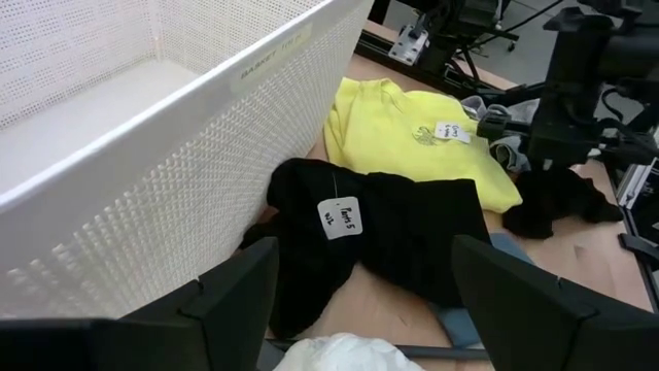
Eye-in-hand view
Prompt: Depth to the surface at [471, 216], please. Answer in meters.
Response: approx. 0.328 m

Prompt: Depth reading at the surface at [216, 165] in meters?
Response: approx. 0.169 m

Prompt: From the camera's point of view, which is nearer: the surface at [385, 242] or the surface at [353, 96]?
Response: the surface at [385, 242]

